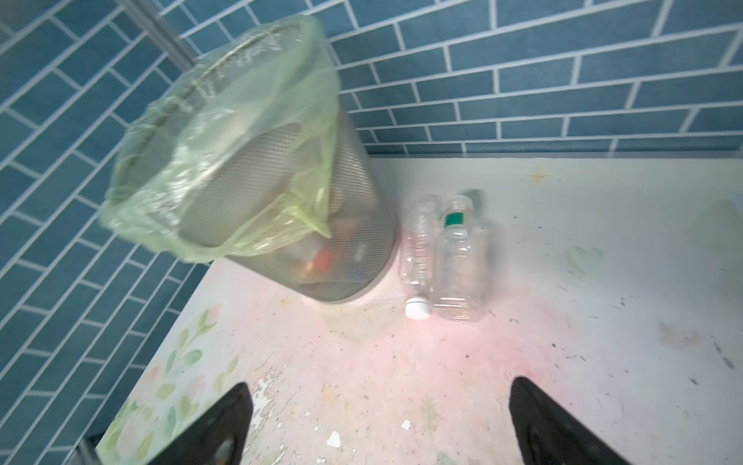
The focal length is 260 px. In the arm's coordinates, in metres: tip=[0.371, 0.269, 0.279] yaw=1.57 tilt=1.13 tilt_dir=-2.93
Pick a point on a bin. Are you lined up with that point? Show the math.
Bin: pixel (249, 181)
Spot straight below the gripper: (472, 425)
Offset right in the picture ≈ -0.099 m
Offset up in the picture ≈ 0.138 m
Picture right, in the arm's axes = (cos(yaw), sin(yaw)) = (cos(1.57), sin(1.57)) = (0.001, 1.000)
Picture up, in the arm's axes = (-sin(yaw), cos(yaw)) = (-1.000, 0.001)
Move = offset right × picture right + offset up × picture up = -0.099 × (0.001, 1.000) + 0.138 × (-1.000, 0.001) = (-0.138, -0.099) m
Goal = tip + move = (0.371, 0.269) + (-0.138, -0.099) = (0.233, 0.170) m
Distance to move = √((-0.138)² + (-0.099)²) = 0.170 m
Lined up (within 0.02 m)? 0.170 ≥ 0.02, so no
